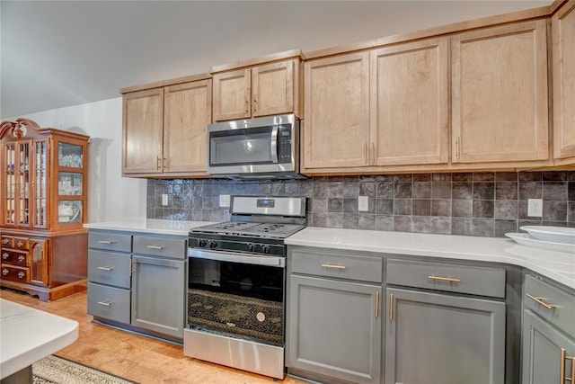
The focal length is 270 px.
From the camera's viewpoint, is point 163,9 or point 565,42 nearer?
point 565,42

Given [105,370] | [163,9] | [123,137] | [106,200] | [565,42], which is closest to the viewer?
[565,42]

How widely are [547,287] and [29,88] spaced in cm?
522

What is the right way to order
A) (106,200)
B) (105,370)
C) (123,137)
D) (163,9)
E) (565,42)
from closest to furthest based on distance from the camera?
(565,42) < (105,370) < (163,9) < (123,137) < (106,200)

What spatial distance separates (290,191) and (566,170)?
1.88 meters

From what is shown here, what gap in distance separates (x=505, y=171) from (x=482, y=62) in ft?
2.41

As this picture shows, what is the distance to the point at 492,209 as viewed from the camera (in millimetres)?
1879

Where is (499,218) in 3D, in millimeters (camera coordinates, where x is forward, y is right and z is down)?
(1867, 1466, 186)

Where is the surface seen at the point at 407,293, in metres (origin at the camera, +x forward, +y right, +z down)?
(1.48, 0.66, 0.56)

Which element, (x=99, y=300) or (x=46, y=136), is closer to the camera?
(x=99, y=300)

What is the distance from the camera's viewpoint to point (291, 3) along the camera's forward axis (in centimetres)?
197

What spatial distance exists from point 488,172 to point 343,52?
1.32 metres

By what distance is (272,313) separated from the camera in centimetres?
177

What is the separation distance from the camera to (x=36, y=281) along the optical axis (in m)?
3.01

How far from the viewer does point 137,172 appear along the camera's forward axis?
2.63 meters

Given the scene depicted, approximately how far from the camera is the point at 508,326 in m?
1.33

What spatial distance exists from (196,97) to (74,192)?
2227 mm

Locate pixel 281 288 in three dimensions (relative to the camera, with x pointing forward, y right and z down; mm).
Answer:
(1752, -38, 623)

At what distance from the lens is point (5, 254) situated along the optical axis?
3.23 metres

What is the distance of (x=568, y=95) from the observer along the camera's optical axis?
138 centimetres

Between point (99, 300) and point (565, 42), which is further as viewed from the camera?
point (99, 300)

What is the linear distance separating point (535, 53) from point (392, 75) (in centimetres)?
76

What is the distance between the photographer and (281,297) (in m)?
1.75
